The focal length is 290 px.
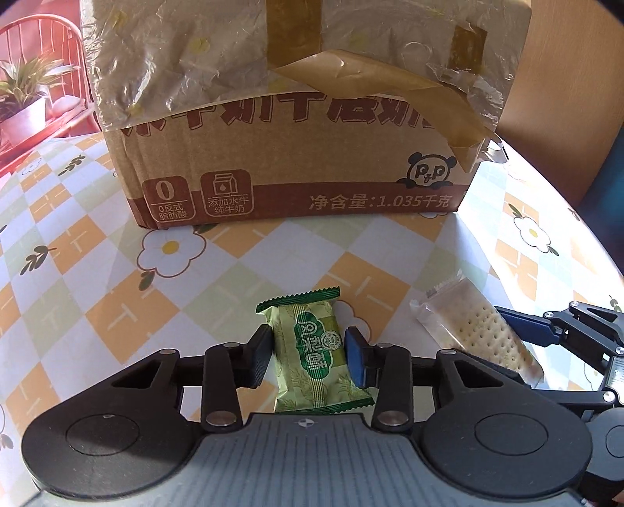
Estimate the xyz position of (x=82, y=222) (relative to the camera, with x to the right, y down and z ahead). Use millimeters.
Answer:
(-206, -38, 208)

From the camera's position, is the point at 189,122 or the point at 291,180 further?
the point at 291,180

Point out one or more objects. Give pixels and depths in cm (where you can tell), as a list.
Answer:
- worktop (97,281): 17.4 cm
- potted plant (23,101)
- taped cardboard box (296,156): 17.7 cm
- green packet (313,351): 13.4 cm

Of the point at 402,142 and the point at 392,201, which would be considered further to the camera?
the point at 392,201

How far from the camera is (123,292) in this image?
171 millimetres

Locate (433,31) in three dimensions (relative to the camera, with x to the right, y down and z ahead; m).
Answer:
(0.070, -0.129, 0.113)

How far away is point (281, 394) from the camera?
4.92 inches

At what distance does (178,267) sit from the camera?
7.41 inches

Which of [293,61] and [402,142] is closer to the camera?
[293,61]

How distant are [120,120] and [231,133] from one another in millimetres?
69

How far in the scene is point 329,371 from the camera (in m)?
0.129

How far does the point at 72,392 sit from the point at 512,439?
0.209m

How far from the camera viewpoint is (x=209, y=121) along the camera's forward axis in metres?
0.147

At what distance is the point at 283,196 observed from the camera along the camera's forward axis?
20.1 centimetres

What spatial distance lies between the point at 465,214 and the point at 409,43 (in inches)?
6.78

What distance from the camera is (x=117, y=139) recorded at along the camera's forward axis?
5.46 inches

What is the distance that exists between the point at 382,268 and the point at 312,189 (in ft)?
0.238

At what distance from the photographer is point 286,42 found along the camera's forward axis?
11.6 cm
